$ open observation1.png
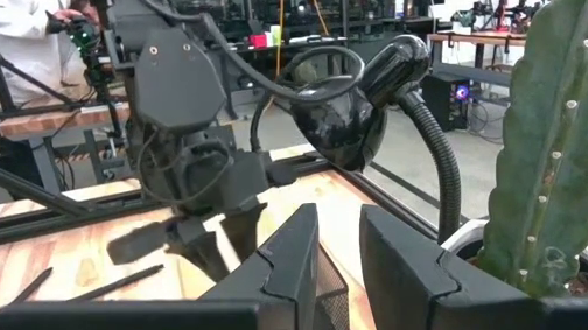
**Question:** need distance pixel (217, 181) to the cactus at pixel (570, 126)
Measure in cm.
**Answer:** roughly 23.9 cm

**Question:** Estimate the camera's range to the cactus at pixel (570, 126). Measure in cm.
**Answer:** roughly 21.7 cm

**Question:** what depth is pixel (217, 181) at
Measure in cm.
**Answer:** roughly 29.6 cm

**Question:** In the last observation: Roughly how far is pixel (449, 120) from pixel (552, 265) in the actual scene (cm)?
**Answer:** roughly 331.1 cm

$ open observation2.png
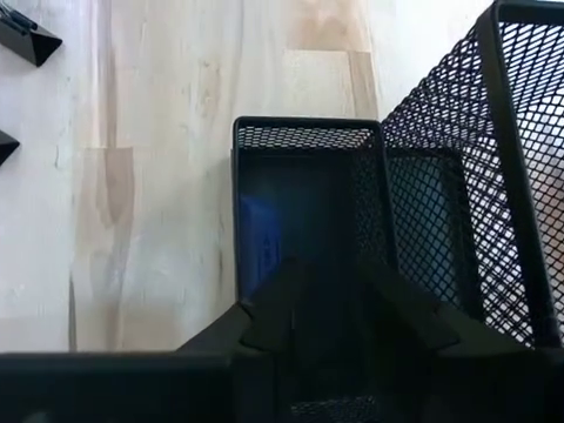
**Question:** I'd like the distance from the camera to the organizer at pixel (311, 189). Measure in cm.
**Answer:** roughly 16.0 cm

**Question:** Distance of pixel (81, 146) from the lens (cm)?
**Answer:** roughly 15.1 cm

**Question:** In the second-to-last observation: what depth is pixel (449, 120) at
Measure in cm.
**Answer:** roughly 330.3 cm

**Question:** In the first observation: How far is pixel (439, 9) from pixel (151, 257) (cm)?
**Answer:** roughly 374.0 cm

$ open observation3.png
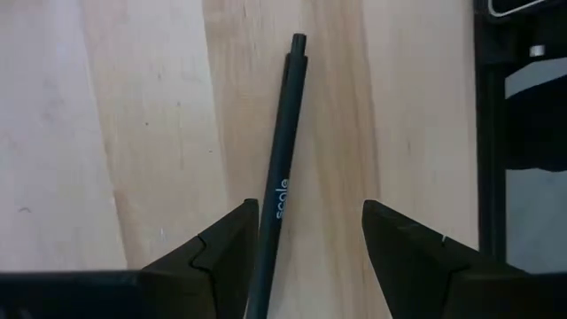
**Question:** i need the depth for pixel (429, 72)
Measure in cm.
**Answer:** roughly 15.7 cm

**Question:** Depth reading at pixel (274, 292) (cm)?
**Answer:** roughly 14.7 cm

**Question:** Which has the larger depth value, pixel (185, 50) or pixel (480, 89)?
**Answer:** pixel (480, 89)

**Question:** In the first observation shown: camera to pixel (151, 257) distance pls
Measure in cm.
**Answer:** roughly 58.0 cm

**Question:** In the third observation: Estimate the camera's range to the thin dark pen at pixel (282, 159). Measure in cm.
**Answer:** roughly 13.5 cm

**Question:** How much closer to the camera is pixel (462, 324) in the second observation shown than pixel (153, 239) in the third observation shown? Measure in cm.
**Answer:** 6.3 cm

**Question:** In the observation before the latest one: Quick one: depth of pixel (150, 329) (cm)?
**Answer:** roughly 14.3 cm

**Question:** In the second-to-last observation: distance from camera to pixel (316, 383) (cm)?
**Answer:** roughly 14.5 cm

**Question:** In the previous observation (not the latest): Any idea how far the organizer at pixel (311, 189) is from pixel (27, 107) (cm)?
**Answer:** roughly 11.6 cm

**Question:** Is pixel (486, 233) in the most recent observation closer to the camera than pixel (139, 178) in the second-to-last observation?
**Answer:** no

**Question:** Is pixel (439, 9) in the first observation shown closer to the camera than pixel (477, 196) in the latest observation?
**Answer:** no

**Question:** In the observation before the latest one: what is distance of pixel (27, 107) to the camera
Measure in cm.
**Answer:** roughly 15.1 cm

